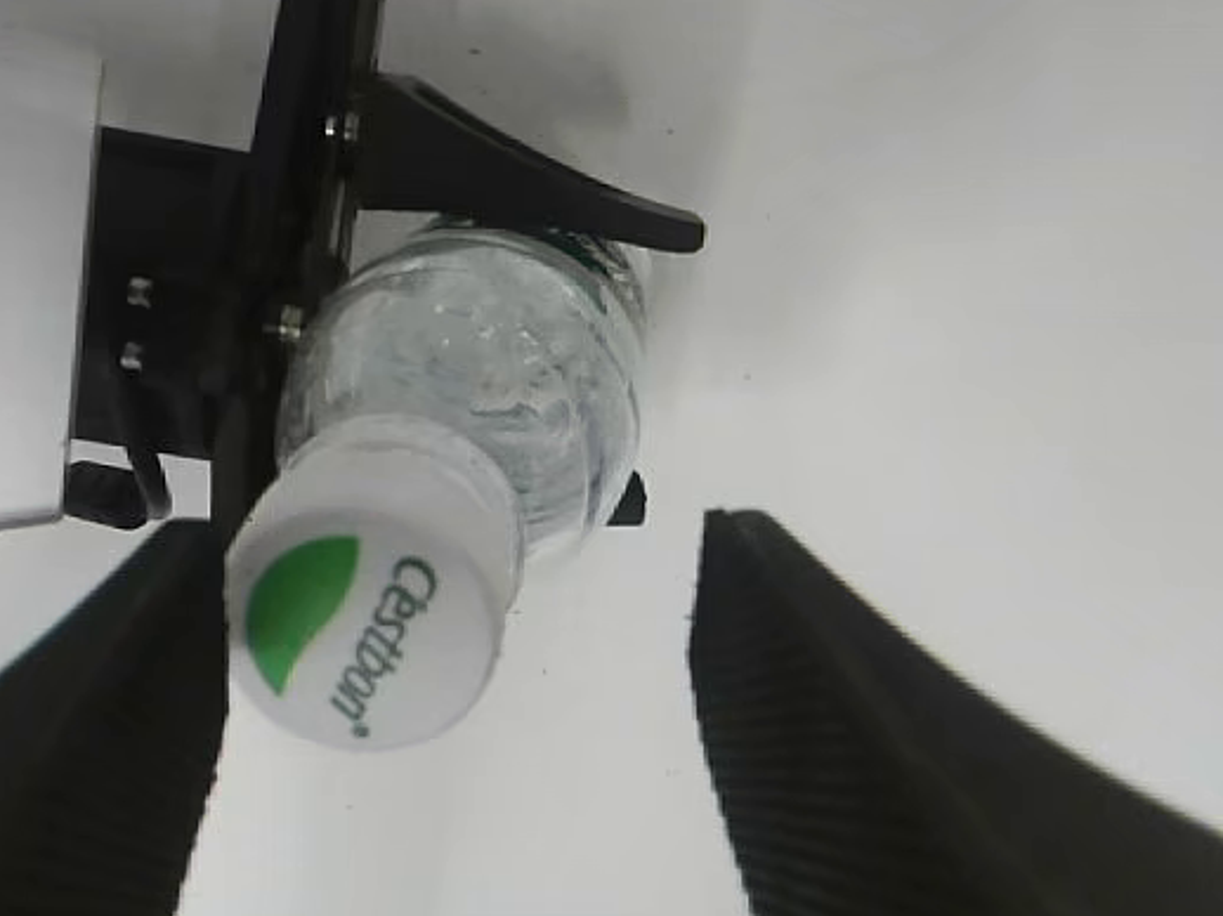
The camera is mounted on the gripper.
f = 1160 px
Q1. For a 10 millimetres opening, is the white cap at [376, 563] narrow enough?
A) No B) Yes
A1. A)

